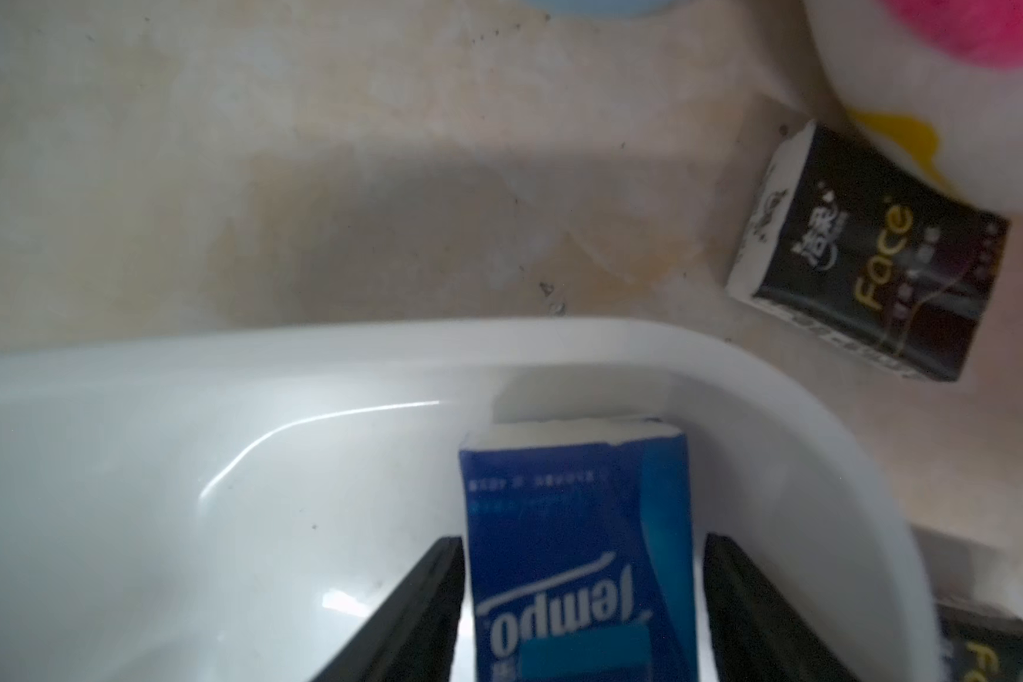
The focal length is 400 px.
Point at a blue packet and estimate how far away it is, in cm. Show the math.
Pixel: (588, 581)
Edges: (470, 566), (692, 554)
Span in pixels = √((692 - 470)² + (566 - 554)²) = 222 px
Real span ≈ 4.5 cm
Depth = focal length × real span / span in pixels = 400 × 4.5 / 222 = 8.1 cm
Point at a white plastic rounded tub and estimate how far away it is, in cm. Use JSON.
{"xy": [228, 481], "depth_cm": 10.4}
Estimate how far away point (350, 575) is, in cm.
10.7
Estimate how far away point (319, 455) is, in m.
0.106
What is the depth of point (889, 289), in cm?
10.2
